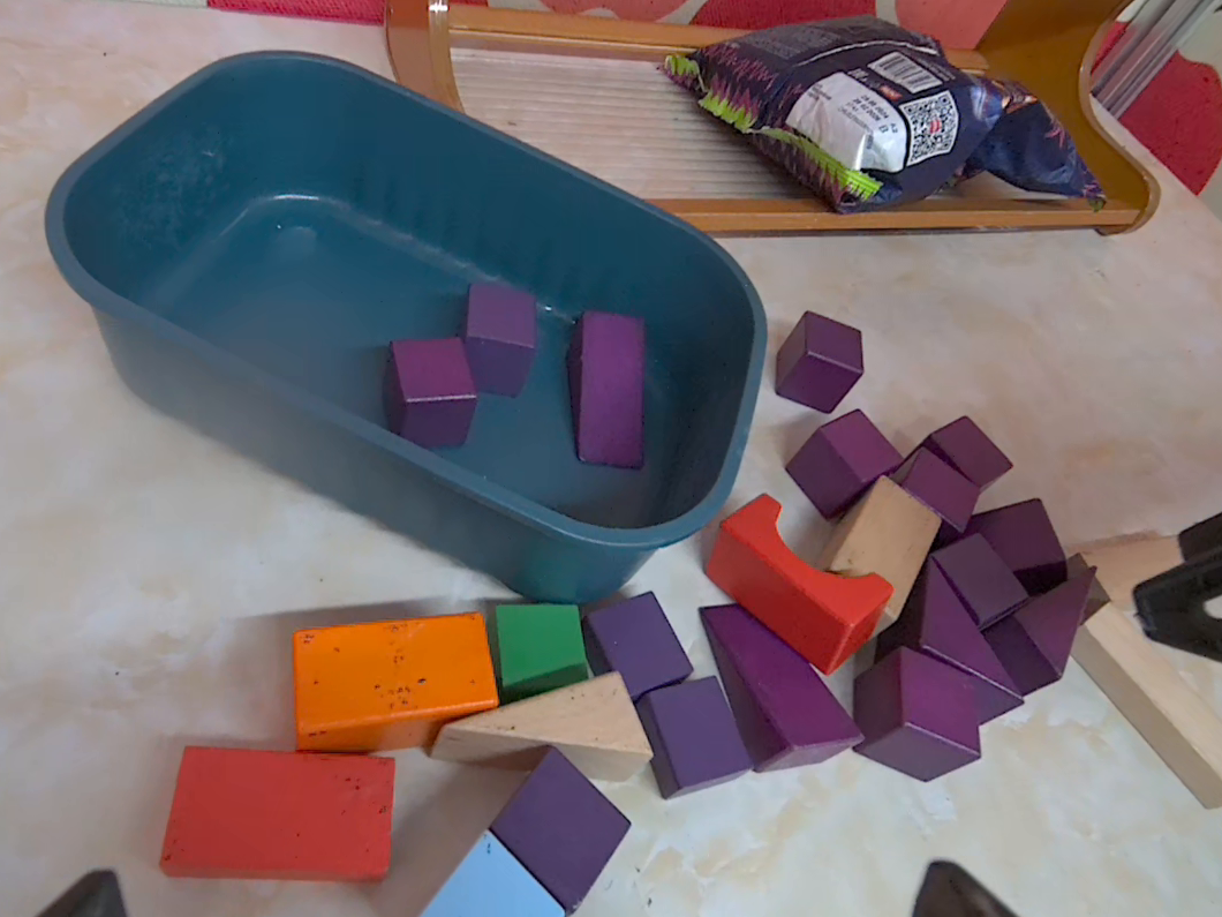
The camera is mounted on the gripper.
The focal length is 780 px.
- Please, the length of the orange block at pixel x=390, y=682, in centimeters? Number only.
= 5.8
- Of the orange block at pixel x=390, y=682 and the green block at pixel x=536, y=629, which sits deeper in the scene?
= green block
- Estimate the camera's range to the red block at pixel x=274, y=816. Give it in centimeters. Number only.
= 21.3
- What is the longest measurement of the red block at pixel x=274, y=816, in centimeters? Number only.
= 5.9
